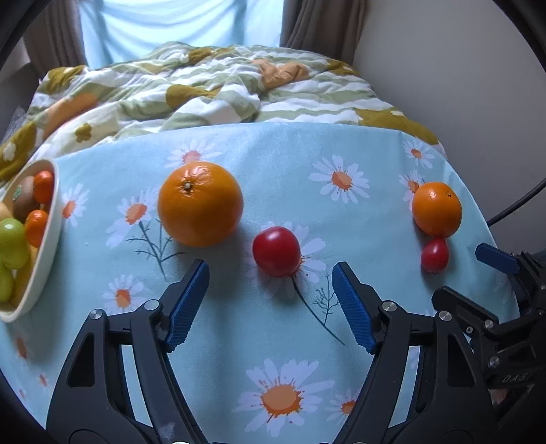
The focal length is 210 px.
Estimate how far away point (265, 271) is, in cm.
12.9
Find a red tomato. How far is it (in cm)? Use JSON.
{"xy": [275, 248], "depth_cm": 12.6}
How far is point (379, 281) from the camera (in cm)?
14.3
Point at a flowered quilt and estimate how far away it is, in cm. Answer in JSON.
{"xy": [145, 90], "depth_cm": 51.9}
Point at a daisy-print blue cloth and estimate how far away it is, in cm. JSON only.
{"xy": [266, 366], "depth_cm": 10.7}
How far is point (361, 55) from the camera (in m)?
0.870
